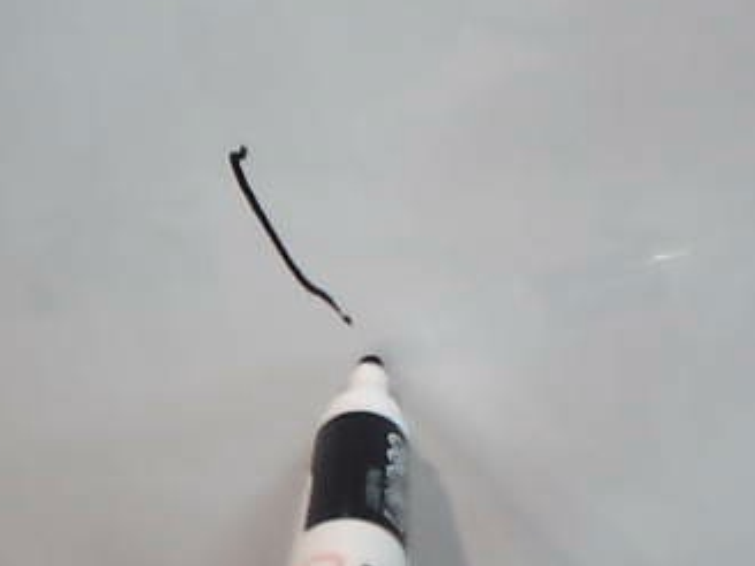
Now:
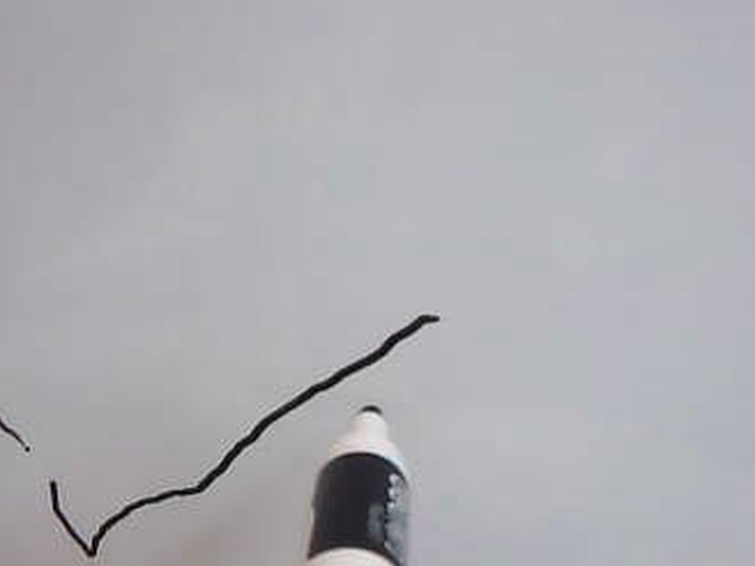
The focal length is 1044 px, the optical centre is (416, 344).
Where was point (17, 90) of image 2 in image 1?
out of view
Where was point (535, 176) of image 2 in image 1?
out of view
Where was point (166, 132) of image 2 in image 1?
out of view
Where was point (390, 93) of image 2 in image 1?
out of view
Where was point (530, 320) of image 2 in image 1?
out of view
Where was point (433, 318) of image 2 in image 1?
out of view
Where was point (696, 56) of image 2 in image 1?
out of view
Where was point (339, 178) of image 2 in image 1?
out of view
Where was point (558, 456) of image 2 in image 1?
out of view
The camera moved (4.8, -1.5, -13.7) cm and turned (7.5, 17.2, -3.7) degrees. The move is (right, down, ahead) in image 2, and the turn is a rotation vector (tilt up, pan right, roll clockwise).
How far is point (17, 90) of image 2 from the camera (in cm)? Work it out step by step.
Same point in image 1: out of view, so can't triangulate
Estimated depth: about 28.2 cm
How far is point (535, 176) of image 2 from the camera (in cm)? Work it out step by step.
Same point in image 1: out of view, so can't triangulate
Estimated depth: about 24.5 cm
